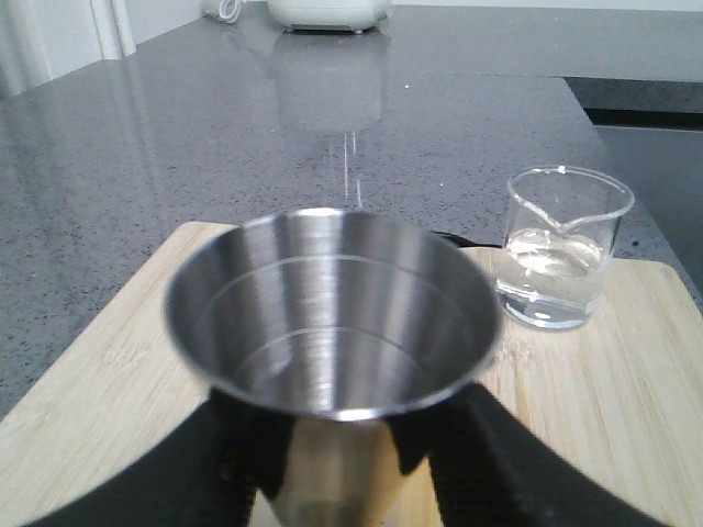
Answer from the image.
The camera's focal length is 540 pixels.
The camera depth at point (x=449, y=129) is 53 cm.
In this image, the depth of point (x=366, y=182) is roughly 42 cm.
Of point (x=78, y=147) and point (x=237, y=311), the lower depth value goes to point (x=237, y=311).
Measured in 3D, the distance from point (x=78, y=147) to point (x=366, y=182) is 26 cm.
The direct distance between point (x=565, y=175) and point (x=237, y=311) works out to 19 cm.
The distance of point (x=370, y=361) from point (x=215, y=120) is about 47 cm.
From the lens, point (x=565, y=175) is about 25 cm away.
